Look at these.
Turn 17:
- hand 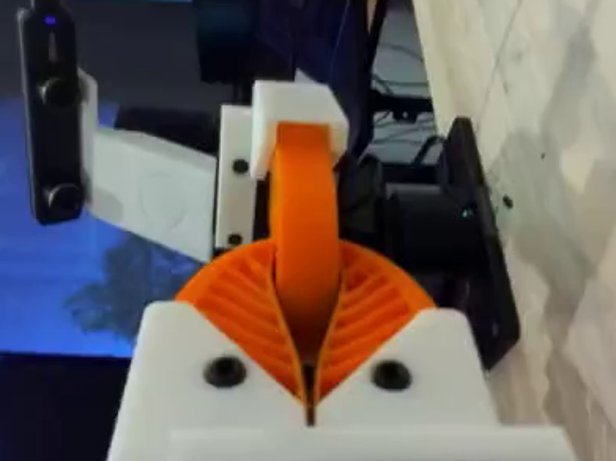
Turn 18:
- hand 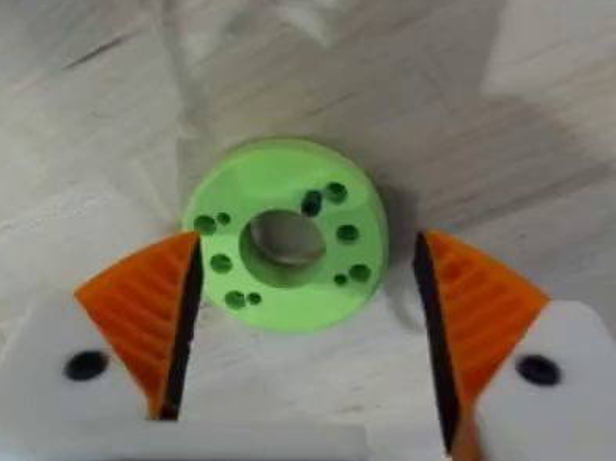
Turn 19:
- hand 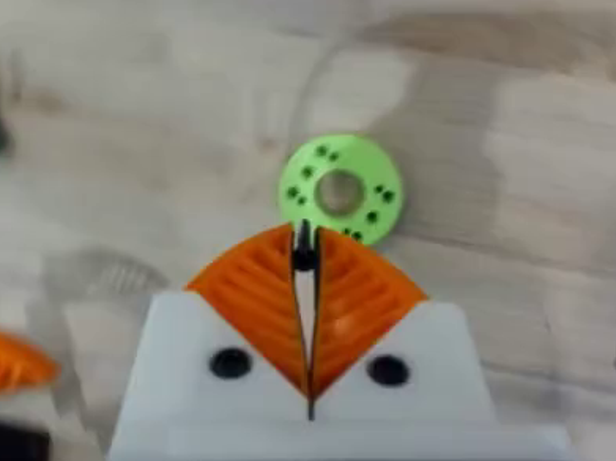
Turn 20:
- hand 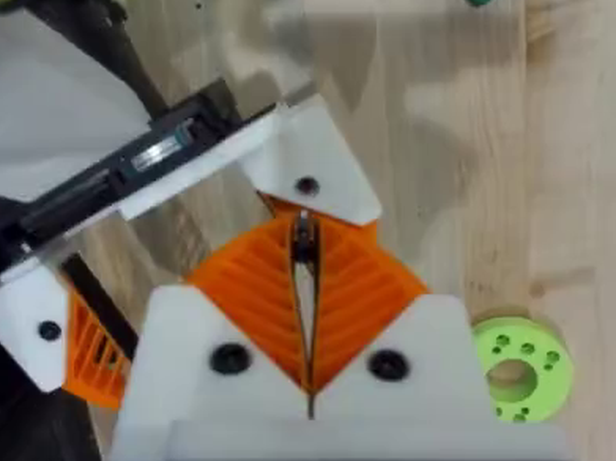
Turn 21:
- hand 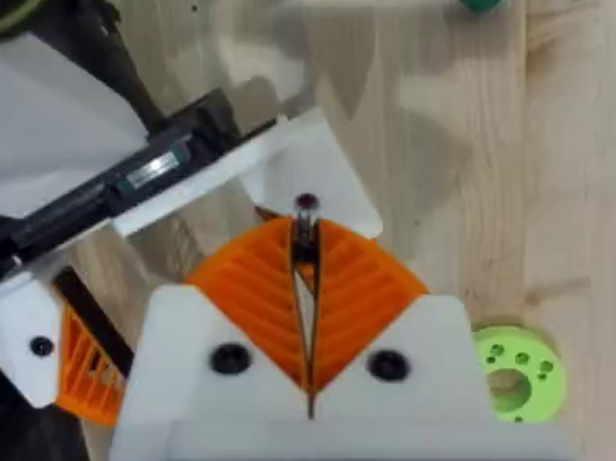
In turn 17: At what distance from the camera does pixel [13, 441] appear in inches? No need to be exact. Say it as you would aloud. fifty-nine inches
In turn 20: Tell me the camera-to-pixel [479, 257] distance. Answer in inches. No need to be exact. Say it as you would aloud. seventeen inches
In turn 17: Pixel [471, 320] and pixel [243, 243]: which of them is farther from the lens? pixel [471, 320]
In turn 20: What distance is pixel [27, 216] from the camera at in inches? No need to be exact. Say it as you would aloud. nine inches
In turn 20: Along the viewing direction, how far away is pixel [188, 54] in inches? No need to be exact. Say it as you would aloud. fifteen inches
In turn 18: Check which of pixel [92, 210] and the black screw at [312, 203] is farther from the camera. pixel [92, 210]
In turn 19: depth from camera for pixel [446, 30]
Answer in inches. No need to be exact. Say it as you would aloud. sixteen inches
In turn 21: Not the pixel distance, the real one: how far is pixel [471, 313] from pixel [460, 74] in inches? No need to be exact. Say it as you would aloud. seven inches
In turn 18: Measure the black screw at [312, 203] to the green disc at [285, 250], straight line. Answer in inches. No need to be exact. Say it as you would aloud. two inches
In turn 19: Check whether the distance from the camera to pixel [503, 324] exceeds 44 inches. no
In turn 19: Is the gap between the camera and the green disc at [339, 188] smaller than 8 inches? no
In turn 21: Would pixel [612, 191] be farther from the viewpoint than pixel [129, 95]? yes
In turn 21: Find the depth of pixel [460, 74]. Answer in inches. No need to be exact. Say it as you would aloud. fifteen inches
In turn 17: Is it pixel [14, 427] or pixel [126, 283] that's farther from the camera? pixel [126, 283]
